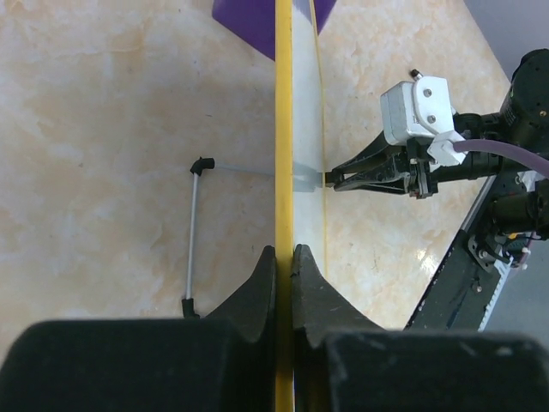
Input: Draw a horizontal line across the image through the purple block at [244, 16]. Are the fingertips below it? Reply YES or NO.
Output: YES.
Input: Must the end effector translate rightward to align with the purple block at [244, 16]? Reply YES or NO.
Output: NO
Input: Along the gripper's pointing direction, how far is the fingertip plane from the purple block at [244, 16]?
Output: Roughly 31.3 cm.
